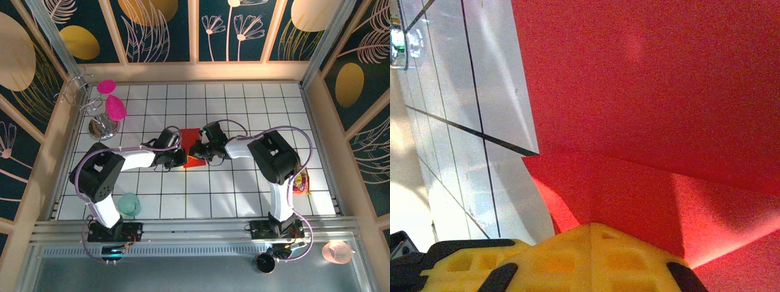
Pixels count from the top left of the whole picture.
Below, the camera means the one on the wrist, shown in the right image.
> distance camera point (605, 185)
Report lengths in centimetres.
Approx. 8.4cm
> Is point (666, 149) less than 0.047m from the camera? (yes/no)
No
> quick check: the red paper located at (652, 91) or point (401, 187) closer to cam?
The red paper located at (652, 91)
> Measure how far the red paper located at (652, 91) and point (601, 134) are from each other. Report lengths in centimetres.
Approx. 2.4cm
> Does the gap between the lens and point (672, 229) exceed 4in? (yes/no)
No
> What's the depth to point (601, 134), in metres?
Approx. 0.081m
